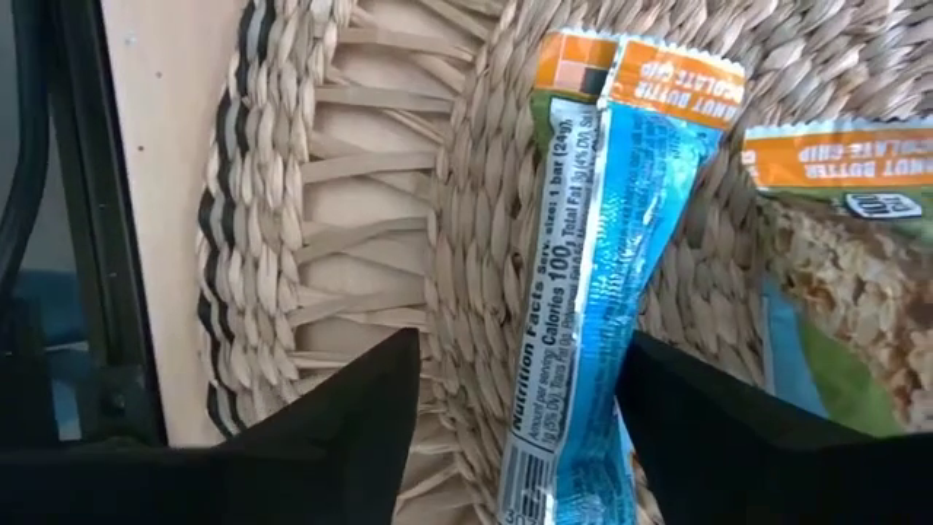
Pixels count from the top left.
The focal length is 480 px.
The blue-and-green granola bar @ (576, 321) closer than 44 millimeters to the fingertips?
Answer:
yep
